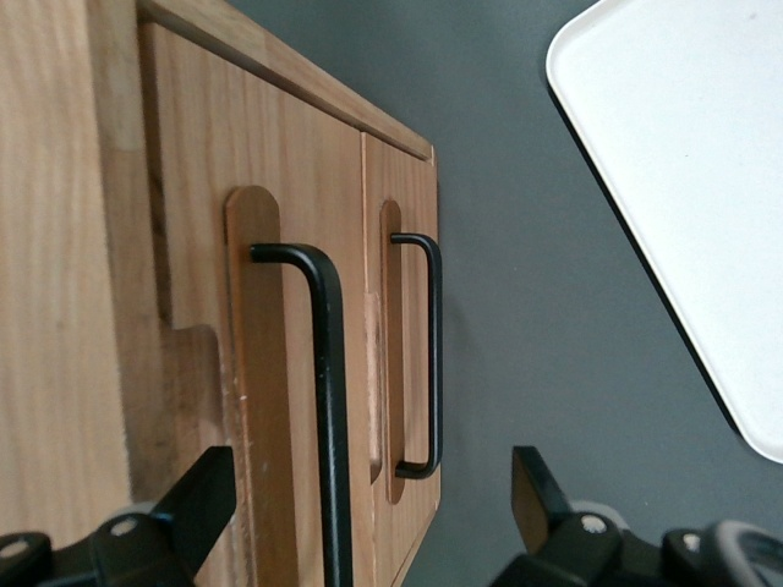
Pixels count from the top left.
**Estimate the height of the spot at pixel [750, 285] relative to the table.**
0.000 m.

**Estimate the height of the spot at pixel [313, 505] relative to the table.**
0.260 m.

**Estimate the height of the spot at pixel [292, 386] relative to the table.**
0.269 m.

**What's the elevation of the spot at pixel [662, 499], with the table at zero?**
0.000 m.

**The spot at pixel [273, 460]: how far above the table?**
0.285 m.

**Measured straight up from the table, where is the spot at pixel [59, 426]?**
0.342 m.

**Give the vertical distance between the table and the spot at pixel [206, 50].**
0.296 m.

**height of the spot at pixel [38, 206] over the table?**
0.341 m.

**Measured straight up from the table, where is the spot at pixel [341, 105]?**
0.202 m.

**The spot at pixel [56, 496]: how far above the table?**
0.343 m.

